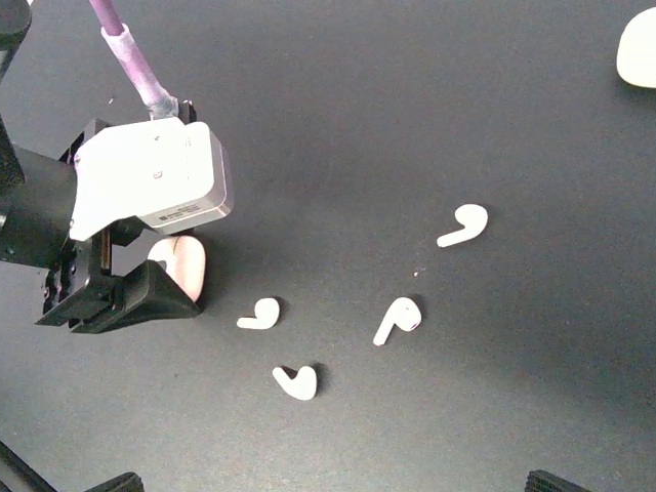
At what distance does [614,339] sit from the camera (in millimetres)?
213

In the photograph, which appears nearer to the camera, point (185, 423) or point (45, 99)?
point (185, 423)

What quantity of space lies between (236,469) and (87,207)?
0.17 metres

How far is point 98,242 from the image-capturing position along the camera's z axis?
21.0 cm

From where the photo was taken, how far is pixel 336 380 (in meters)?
0.26

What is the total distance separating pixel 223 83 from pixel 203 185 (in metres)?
0.23

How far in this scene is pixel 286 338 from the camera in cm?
28.0

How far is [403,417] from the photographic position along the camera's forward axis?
0.24 meters

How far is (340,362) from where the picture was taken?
26.1 cm

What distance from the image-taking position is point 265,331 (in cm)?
28.7

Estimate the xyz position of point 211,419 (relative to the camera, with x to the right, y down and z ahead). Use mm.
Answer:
(-74, 111, 280)

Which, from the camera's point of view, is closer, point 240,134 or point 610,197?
point 610,197

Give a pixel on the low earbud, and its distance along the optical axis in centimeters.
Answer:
(298,381), 25.7 centimeters

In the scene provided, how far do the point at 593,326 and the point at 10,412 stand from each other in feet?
1.38

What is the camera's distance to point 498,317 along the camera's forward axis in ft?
0.77

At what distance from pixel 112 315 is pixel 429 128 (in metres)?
0.22

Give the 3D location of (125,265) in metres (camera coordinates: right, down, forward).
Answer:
(-0.164, 0.016, 0.356)
